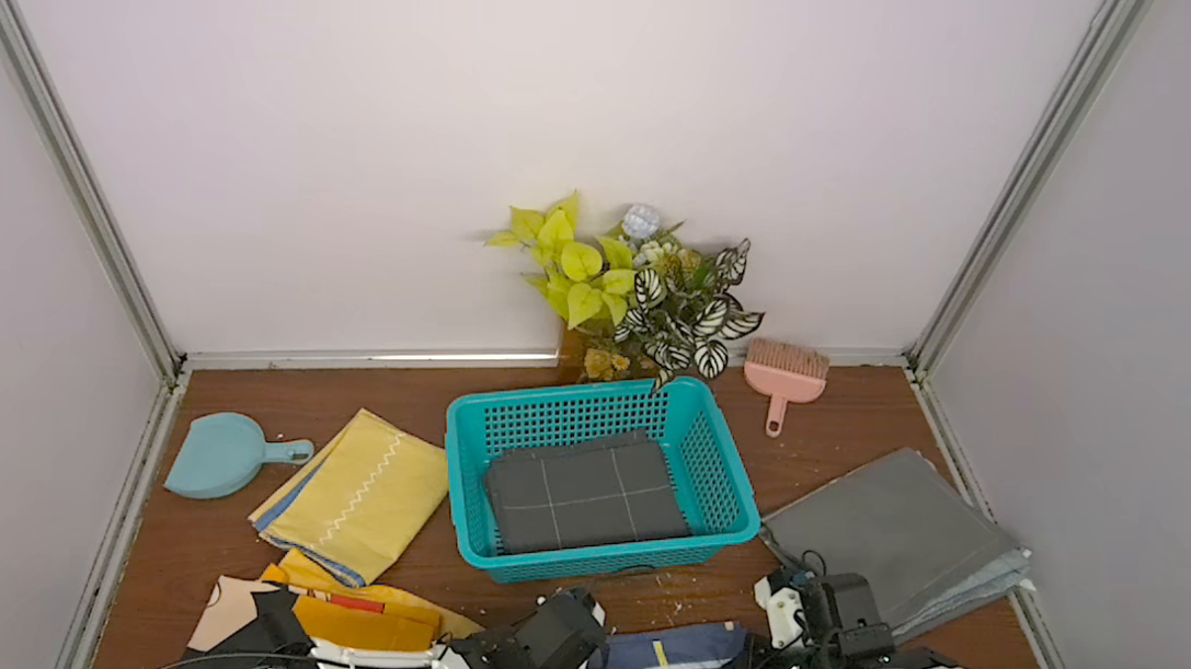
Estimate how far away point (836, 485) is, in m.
1.054
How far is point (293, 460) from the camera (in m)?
1.095
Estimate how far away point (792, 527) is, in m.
1.020
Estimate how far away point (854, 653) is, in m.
0.706
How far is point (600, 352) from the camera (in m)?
1.069
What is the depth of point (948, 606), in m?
0.950
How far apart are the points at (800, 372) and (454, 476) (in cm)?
58.9
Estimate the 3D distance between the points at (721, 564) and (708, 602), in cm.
5.5
